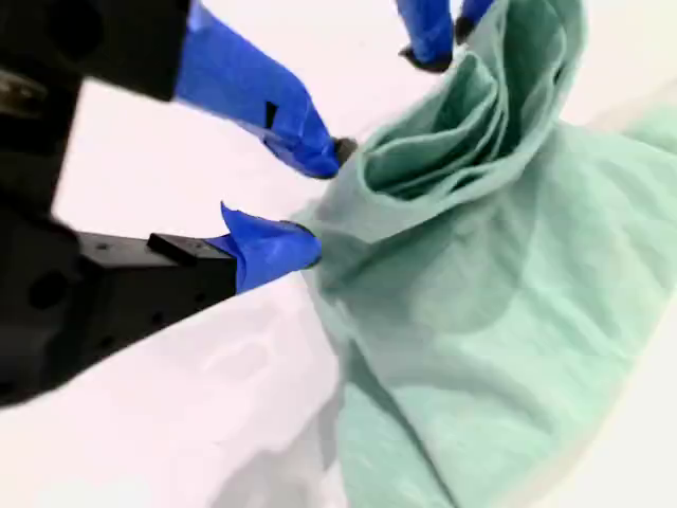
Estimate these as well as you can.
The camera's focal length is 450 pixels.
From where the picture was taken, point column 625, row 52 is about 29.1 centimeters away.
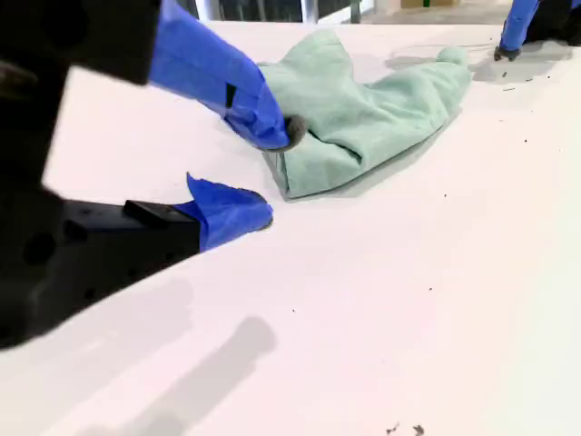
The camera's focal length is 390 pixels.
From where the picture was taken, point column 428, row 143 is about 27.4 centimeters away.
